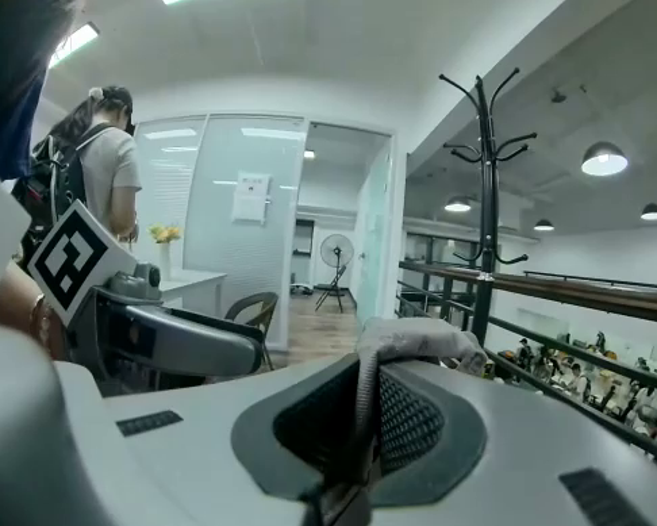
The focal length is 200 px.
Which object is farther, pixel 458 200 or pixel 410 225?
pixel 410 225

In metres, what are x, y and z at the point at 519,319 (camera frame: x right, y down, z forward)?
(5.267, 1.699, 4.155)

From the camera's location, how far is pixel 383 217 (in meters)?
2.005

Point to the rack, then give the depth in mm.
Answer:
(487,199), 499 mm

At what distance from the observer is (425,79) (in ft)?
4.981

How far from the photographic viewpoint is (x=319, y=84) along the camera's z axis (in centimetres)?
180.3

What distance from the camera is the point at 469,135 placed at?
2.606 meters

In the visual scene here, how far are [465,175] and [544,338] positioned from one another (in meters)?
4.477

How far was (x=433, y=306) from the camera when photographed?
5.527m

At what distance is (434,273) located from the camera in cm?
139.3

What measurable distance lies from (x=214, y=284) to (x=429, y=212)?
489.8 centimetres

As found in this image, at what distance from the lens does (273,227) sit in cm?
193.1

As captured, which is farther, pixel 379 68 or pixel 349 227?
pixel 349 227

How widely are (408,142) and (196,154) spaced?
223.2cm

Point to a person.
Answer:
(98, 179)

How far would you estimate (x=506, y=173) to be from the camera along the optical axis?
3.184 meters

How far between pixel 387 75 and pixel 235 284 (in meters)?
2.789

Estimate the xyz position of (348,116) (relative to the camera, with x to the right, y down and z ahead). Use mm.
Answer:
(160, -1521, 1843)

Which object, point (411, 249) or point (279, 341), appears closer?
point (279, 341)
